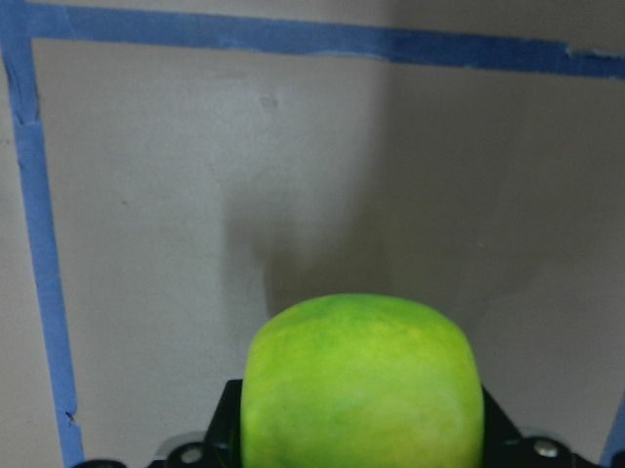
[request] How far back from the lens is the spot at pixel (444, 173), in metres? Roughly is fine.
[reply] Approx. 0.16 m
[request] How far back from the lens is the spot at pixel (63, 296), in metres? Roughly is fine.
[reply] Approx. 0.17 m
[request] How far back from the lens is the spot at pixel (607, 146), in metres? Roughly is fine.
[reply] Approx. 0.15 m
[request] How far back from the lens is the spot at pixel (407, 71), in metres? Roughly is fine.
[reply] Approx. 0.15 m
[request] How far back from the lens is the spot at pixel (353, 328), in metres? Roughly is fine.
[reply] Approx. 0.14 m
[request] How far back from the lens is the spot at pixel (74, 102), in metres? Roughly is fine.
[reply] Approx. 0.15 m
